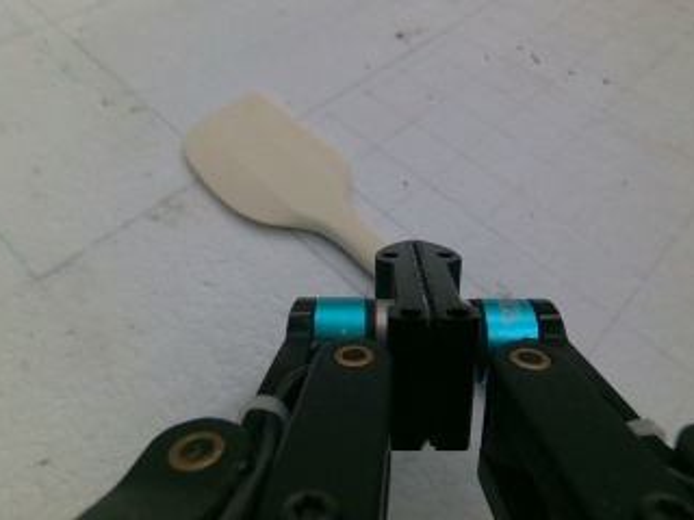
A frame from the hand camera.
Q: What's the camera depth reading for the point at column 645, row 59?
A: 8 inches
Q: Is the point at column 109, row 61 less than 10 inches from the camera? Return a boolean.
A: true
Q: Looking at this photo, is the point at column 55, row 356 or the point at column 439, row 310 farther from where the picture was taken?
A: the point at column 55, row 356
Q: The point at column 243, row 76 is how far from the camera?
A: 8 inches
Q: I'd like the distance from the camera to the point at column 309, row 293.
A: 5 inches
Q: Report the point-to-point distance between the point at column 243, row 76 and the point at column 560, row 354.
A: 7 inches
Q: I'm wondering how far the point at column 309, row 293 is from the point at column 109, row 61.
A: 6 inches
